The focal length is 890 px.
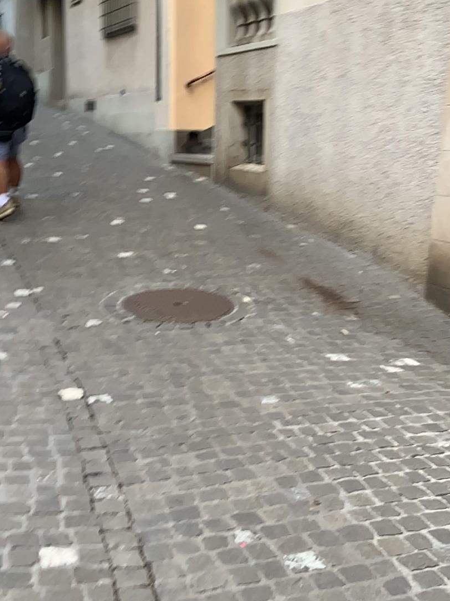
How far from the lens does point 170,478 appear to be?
131 inches

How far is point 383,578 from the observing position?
8.66 ft

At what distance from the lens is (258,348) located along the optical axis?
16.0 feet

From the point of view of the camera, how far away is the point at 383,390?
4324 millimetres

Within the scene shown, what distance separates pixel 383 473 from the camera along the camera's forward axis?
337cm

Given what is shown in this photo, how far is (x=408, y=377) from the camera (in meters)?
4.55

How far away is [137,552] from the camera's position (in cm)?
279

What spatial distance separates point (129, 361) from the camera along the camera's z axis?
15.1 ft

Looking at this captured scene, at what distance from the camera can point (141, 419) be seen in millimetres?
3853

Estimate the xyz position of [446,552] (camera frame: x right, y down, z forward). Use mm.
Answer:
(684, 780, 2777)
